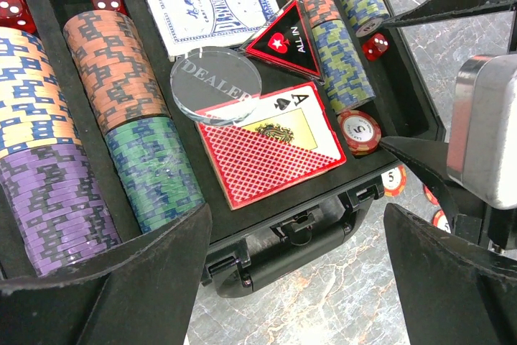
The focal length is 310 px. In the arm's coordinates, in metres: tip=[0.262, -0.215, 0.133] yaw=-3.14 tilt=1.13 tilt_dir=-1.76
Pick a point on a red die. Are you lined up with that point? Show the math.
Red die: pixel (375, 46)
Where the gripper would land, going straight down: (262, 220)
Error right in the picture: about 0.104 m
Error up in the picture: about 0.159 m
Picture right, in the arm's axes = (cos(yaw), sin(yaw)) = (cos(-3.14), sin(-3.14)) = (-1.000, -0.002)
Picture up, in the arm's axes = (-sin(yaw), cos(yaw)) = (0.002, -1.000)
Move = error right * picture right + error up * picture up = 0.104 * (-1.000, -0.002) + 0.159 * (0.002, -1.000) = (-0.104, -0.159) m
Target = tip + move = (0.262, -0.215) + (-0.104, -0.159) = (0.158, -0.374) m
Length of the move = sqrt((-0.104)^2 + (-0.159)^2) = 0.190 m
Lined up (within 0.02 m)? 0.190 >= 0.02, so no
